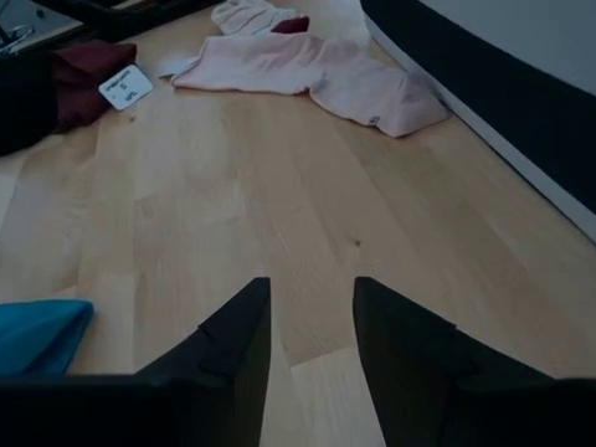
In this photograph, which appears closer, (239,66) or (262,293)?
(262,293)

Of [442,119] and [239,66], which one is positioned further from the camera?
[239,66]

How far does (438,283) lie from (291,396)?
9.6 centimetres

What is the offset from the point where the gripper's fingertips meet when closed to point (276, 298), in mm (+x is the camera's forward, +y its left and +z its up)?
(122, 17, -24)

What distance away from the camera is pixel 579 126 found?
18.0 centimetres

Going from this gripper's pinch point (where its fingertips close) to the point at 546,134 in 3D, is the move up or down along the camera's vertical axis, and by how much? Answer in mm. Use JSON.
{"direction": "up", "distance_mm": 63}

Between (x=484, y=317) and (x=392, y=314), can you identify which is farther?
(x=484, y=317)

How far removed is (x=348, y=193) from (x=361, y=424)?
0.476 feet

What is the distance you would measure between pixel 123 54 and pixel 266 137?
24.0cm

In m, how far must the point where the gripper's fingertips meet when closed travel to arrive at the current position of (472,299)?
0.130

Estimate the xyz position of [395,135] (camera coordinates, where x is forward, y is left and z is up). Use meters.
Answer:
(0.301, -0.071, 0.064)

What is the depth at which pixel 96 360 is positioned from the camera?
0.752ft

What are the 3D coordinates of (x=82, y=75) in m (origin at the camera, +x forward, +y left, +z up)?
(0.428, 0.237, 0.164)

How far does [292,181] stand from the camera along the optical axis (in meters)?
0.294

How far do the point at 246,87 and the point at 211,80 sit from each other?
0.172 feet

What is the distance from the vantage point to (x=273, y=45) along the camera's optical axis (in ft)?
1.343

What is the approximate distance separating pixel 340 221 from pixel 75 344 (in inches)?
7.12

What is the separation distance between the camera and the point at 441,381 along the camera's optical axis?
0.202 feet

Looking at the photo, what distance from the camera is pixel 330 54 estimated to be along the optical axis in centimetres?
39.2

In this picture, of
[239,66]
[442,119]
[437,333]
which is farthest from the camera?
[239,66]

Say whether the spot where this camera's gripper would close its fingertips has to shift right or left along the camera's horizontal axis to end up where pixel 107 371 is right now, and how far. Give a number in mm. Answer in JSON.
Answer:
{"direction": "left", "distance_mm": 113}

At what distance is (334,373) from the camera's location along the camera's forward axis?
0.645 feet

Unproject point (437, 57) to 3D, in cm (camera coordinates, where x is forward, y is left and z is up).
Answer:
(28.0, -9.5, 11.3)

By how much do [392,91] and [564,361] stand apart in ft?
0.742

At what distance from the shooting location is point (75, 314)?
238 mm

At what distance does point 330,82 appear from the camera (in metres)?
0.365

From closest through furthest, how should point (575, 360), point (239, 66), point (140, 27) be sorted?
point (575, 360) < point (239, 66) < point (140, 27)
